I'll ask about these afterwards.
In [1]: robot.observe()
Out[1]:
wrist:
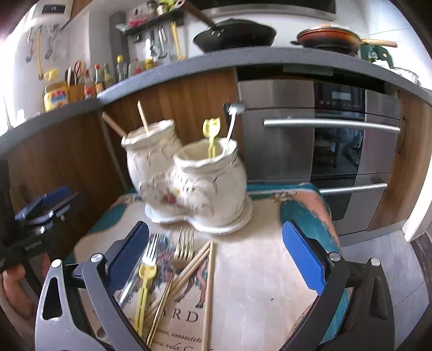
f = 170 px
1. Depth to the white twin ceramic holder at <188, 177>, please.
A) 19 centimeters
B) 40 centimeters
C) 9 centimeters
A
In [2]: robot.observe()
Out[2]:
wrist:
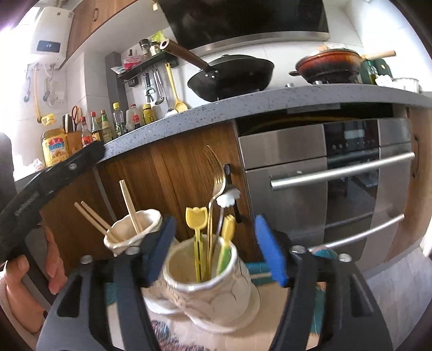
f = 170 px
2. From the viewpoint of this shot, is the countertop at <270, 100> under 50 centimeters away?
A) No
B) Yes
B
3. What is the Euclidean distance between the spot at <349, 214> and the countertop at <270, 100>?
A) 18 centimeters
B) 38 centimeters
B
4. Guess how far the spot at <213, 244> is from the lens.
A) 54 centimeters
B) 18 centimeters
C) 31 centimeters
B
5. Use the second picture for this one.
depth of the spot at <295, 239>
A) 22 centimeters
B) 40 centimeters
B
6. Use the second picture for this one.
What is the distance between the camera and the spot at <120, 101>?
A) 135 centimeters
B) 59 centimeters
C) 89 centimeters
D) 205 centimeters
C
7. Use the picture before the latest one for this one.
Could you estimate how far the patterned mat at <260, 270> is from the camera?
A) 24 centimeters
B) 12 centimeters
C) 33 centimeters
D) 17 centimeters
D
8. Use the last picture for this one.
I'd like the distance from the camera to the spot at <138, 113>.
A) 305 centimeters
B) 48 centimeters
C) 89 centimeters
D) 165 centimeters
C
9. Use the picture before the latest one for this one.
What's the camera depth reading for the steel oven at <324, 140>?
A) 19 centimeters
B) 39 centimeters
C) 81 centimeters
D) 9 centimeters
B
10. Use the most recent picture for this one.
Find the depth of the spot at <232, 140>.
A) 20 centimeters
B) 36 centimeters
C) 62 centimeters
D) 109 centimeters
B
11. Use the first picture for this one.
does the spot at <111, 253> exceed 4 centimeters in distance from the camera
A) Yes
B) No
A
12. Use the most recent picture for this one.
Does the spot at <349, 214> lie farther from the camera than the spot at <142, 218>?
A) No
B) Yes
B
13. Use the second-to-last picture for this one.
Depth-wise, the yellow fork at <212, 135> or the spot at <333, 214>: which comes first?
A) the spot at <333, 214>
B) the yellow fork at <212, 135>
B
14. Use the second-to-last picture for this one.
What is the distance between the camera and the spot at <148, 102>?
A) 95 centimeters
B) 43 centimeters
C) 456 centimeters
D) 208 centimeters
B
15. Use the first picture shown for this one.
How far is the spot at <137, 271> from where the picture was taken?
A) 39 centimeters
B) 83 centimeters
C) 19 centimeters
C
